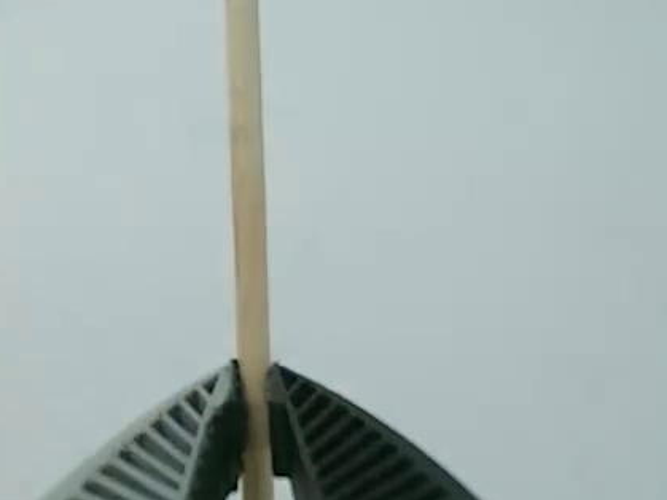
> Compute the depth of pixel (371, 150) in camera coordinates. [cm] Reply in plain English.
From the lens, pixel (371, 150) is about 36.8 centimetres away.
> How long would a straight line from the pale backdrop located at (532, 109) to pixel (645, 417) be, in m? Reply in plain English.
Going straight from the pale backdrop located at (532, 109) to pixel (645, 417) covers 0.161 metres.
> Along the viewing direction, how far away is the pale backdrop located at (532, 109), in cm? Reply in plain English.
Measured from the camera, the pale backdrop located at (532, 109) is 36.5 centimetres away.
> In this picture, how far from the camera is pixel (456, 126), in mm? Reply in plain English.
In this image, the depth of pixel (456, 126) is roughly 365 millimetres.
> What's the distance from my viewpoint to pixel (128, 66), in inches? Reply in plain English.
The distance between the lens and pixel (128, 66) is 14.5 inches.
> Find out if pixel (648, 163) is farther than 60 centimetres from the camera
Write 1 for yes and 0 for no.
0
